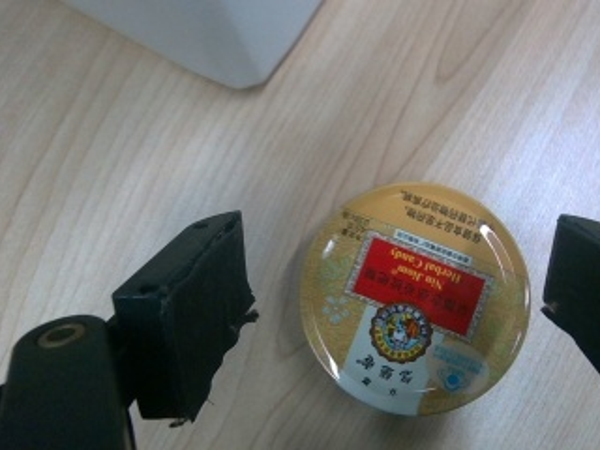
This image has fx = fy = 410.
> Would you mind estimating how wide the round herbal candy tin is? A rough figure will do. Answer in a sentence.
It measures about 7 cm.
